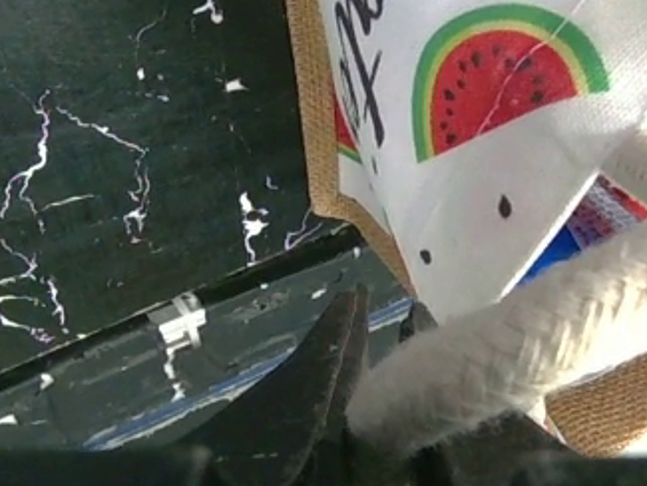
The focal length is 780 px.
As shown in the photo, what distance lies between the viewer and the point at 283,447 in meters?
0.077

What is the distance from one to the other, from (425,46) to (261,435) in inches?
3.99

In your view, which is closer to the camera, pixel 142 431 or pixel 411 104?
pixel 411 104

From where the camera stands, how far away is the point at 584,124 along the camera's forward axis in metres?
0.130

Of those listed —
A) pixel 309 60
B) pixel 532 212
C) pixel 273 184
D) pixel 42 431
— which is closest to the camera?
pixel 532 212

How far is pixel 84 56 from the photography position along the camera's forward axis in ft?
0.771

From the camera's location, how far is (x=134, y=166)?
0.273m

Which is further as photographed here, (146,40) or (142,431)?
(142,431)

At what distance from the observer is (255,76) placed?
0.890ft

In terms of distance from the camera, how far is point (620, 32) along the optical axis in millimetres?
126

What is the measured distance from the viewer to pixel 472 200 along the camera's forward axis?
0.152 m

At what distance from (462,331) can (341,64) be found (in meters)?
0.133

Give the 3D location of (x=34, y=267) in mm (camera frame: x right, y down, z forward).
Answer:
(-101, 8, 284)

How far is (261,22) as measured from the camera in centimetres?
25.7

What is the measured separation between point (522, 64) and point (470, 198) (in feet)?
0.093

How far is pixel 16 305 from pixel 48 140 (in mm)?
74

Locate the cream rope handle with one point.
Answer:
[646, 273]

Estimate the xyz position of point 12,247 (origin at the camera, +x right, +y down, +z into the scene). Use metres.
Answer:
(-0.104, 0.001, 0.273)
